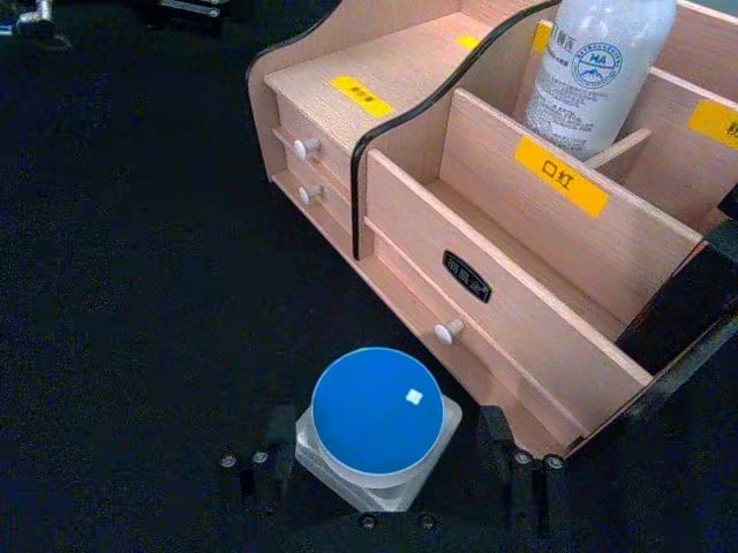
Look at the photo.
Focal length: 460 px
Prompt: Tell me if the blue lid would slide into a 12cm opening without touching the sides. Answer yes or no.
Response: Yes

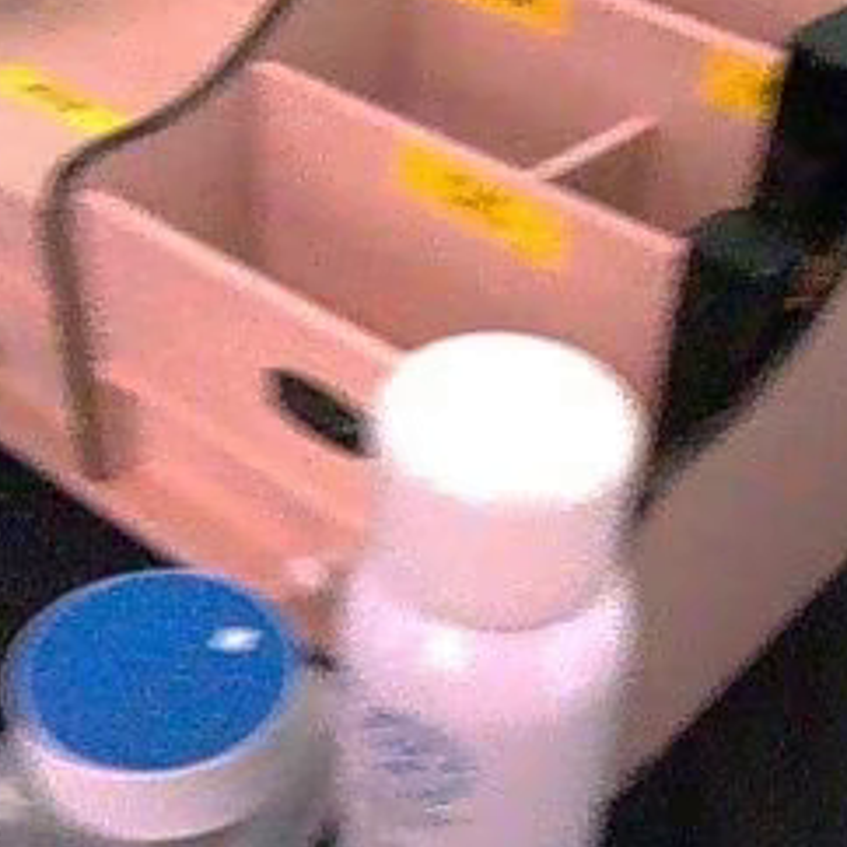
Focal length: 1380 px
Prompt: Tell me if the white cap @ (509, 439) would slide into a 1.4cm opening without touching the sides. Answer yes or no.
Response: No

